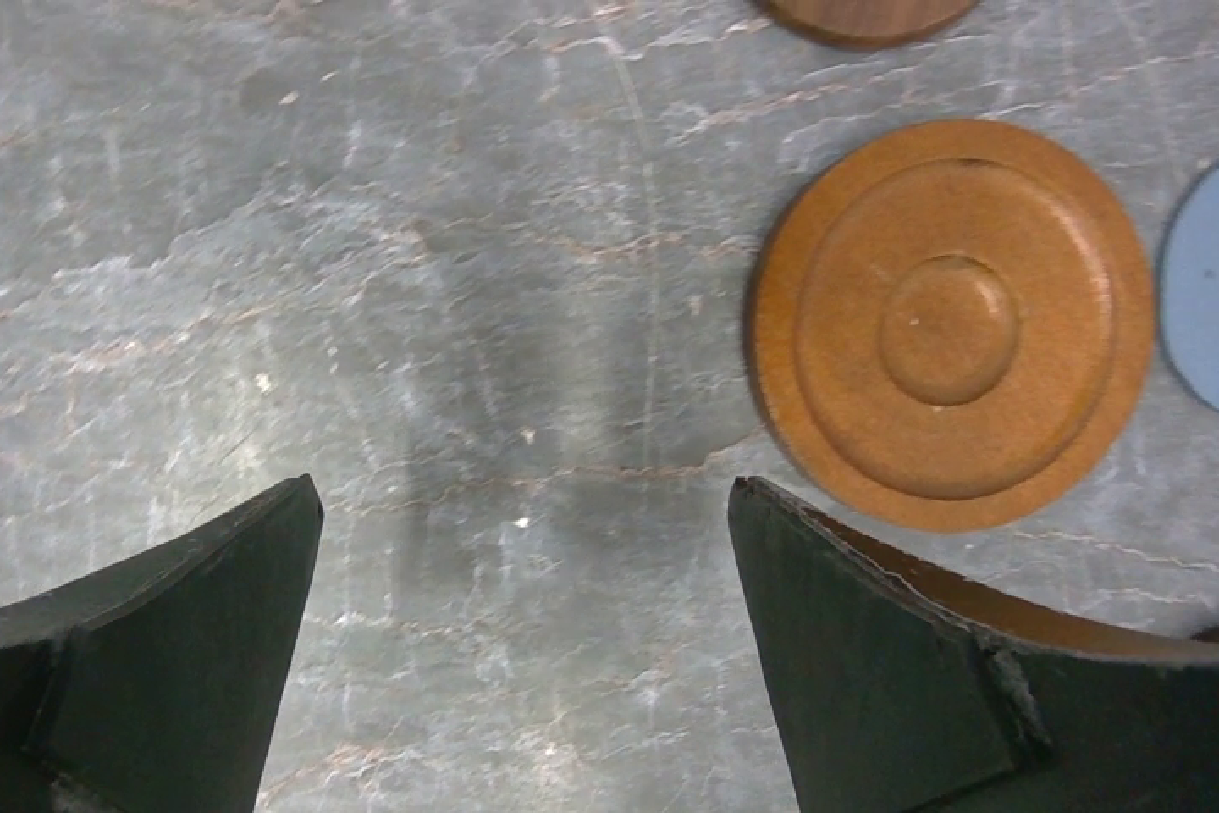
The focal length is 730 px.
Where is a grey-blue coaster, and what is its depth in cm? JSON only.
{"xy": [1214, 278], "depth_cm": 20.4}
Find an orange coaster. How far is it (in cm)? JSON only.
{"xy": [952, 324], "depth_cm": 19.8}
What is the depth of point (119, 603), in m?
0.08
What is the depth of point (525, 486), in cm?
20.1
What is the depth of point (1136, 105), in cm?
20.2
